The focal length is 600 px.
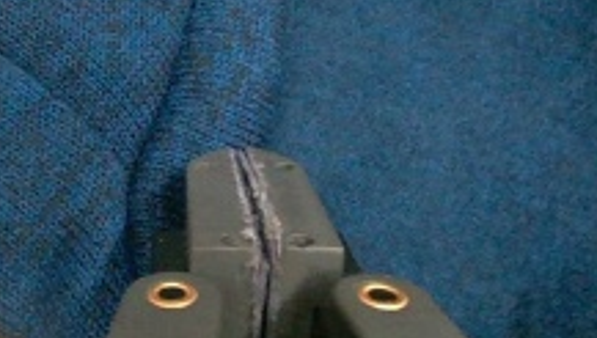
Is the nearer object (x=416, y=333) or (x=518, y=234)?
(x=416, y=333)

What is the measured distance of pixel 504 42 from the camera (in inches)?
5.50

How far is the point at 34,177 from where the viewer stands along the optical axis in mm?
92

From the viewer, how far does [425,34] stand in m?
0.138

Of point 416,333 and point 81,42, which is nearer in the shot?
point 416,333

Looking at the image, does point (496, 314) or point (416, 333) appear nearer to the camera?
point (416, 333)

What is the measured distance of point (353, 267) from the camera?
0.286 ft

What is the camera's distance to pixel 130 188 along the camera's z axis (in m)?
0.097

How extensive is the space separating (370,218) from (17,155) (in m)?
0.061

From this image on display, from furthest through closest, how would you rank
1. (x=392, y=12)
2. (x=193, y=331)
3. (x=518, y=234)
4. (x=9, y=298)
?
(x=392, y=12) > (x=518, y=234) > (x=9, y=298) > (x=193, y=331)

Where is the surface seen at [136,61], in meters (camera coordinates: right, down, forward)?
(-0.030, -0.020, 0.105)

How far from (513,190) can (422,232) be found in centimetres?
2.0

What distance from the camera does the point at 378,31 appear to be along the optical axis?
0.136 metres

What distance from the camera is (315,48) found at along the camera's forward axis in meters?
0.130

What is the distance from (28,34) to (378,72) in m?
0.070

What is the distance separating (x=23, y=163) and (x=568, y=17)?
11.9cm

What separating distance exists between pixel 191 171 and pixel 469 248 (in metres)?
0.049

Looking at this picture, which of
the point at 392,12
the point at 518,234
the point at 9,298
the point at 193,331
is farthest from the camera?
the point at 392,12

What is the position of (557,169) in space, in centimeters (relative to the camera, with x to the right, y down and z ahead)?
(4.6, 0.0, 12.0)

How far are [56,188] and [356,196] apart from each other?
52 millimetres

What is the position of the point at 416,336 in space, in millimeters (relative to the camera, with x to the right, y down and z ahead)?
(12, 18, 67)

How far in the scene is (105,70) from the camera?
0.339 feet

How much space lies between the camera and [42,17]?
10.4 cm
